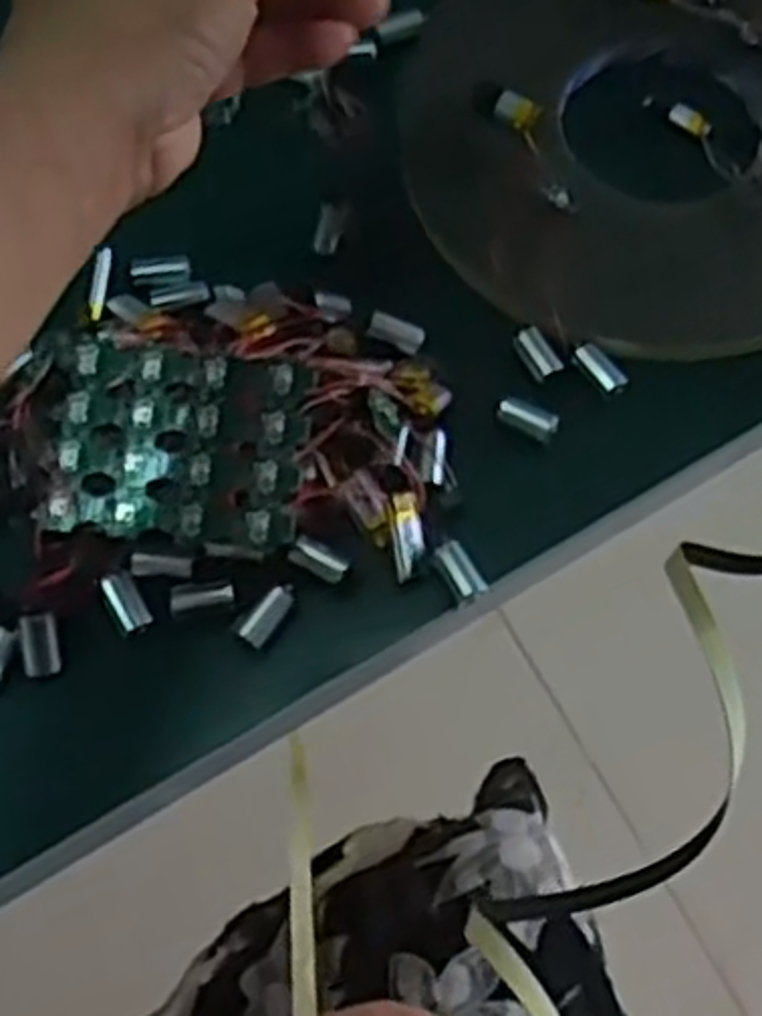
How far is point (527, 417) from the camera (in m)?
0.408
